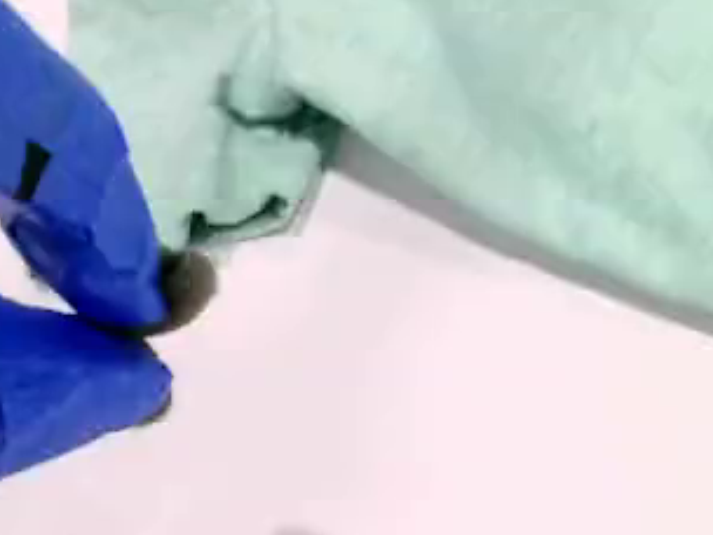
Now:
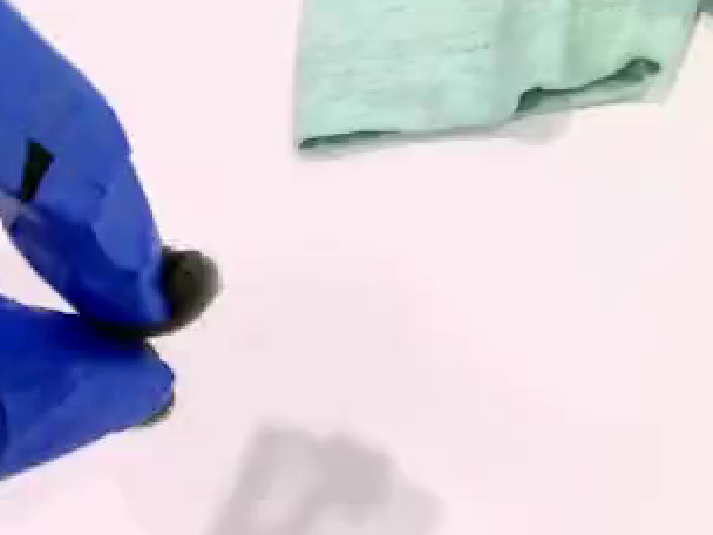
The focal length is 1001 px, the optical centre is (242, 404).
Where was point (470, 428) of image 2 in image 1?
[125, 446]
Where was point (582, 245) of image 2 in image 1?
[227, 315]
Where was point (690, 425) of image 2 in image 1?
[269, 442]
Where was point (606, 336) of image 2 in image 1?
[229, 379]
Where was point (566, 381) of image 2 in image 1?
[197, 411]
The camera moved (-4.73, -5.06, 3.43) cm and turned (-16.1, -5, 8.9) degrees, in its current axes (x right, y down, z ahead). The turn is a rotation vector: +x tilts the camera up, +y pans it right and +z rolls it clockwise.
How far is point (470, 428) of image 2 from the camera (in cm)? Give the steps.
Same point in image 1: (125, 446)
Lens distortion: small
Without the rotation = (125, 446) rotated by (16.1, 5, -8.9) degrees = (197, 173)
Disparity in x = 197 - 470 = -273 px
Pixels from centre = 197 - 242 = -45 px
Depth = (focal length · move right - pixels from centre · move ahead) / disparity = (1001 · (-4.73) - (-45) · 3.43) / (-273) = (-4734.73 - (-154.35)) / (-273) = -4580.38 / (-273) = 16.8 cm
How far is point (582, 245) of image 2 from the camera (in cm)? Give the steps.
Same point in image 1: (227, 315)
Lens distortion: too large to triangulate
Depth ≈ 16.2 cm
